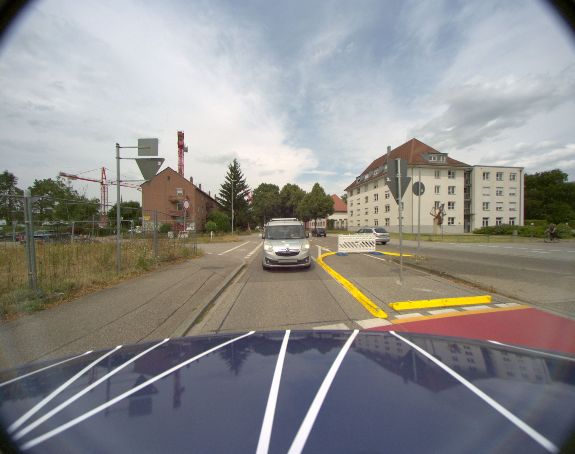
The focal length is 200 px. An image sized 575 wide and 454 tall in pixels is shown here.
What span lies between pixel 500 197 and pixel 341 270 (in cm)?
4753

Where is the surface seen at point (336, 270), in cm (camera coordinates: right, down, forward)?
(178, 152, 747)

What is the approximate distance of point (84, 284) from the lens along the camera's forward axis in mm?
4525

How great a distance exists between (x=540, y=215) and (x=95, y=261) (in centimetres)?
9341

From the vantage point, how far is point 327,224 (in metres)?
74.1

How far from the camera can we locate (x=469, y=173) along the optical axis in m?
36.9

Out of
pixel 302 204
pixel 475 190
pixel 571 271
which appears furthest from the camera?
pixel 302 204

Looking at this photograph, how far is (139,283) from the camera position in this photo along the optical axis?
18.2 feet

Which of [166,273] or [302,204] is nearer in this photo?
[166,273]

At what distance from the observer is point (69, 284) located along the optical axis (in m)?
4.45

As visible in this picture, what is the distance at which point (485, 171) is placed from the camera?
119 feet

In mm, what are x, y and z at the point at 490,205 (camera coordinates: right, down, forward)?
(36434, -4286, 36429)

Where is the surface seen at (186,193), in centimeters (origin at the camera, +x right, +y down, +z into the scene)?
(-1975, -685, 3893)

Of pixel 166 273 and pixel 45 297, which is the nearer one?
pixel 45 297

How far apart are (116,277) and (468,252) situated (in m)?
17.4

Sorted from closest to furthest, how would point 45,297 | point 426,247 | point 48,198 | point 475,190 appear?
point 45,297 < point 426,247 < point 475,190 < point 48,198

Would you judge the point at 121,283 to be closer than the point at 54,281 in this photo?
No

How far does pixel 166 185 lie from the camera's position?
126 ft

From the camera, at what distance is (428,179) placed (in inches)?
1350

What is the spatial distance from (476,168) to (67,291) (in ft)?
167

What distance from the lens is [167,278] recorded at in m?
6.09

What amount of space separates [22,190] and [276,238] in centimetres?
9168

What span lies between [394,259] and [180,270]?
902 centimetres
